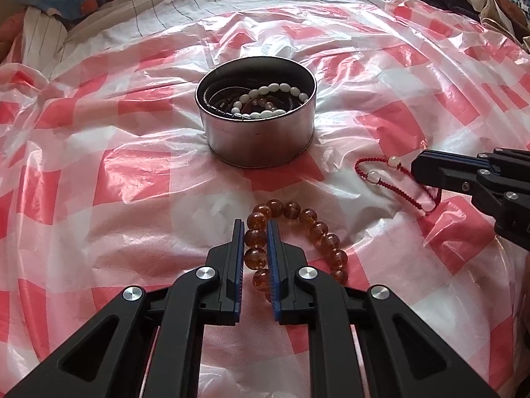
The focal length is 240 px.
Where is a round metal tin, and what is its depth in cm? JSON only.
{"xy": [258, 136], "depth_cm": 16.3}
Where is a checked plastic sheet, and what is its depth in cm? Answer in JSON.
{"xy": [61, 155], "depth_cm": 17.5}
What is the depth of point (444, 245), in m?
0.123
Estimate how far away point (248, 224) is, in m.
0.136
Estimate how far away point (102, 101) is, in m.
0.207
